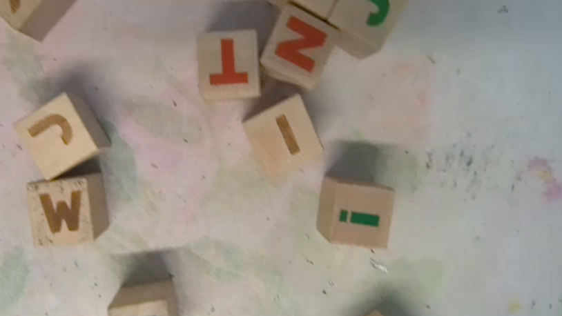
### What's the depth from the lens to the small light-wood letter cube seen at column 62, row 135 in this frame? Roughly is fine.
Approximately 22 centimetres.

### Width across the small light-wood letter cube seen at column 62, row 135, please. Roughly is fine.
Approximately 3 centimetres.

